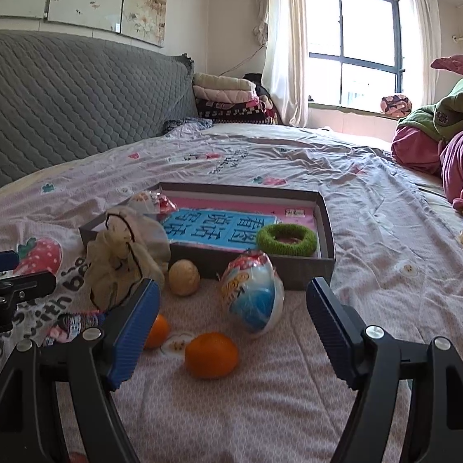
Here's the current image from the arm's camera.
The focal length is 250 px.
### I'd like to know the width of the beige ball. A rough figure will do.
Approx. 0.03 m

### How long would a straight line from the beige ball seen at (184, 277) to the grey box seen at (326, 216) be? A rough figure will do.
Approx. 0.21 m

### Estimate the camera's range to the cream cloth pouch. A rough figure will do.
Approx. 0.23 m

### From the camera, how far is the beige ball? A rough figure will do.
Approx. 0.22 m

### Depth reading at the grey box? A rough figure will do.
Approx. 0.32 m

